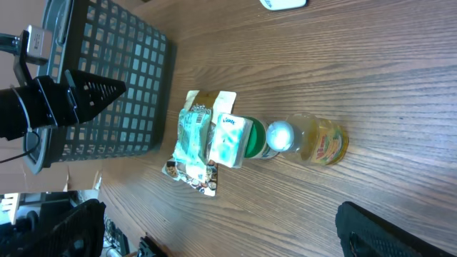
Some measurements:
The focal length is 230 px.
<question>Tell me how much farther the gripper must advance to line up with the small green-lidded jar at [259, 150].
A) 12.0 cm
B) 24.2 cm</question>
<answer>B</answer>
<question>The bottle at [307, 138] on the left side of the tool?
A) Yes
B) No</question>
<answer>B</answer>
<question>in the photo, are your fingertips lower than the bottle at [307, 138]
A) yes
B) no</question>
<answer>A</answer>
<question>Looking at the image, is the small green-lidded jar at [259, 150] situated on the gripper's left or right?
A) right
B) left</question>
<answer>A</answer>
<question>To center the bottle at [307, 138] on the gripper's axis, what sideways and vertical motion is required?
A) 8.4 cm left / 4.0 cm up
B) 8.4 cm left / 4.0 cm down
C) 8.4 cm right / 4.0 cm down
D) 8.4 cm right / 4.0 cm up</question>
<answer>C</answer>
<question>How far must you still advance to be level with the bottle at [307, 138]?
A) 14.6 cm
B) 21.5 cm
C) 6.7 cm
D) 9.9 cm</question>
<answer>A</answer>
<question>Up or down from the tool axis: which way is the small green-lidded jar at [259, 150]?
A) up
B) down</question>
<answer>B</answer>
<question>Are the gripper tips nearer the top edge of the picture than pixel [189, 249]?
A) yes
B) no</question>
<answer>A</answer>
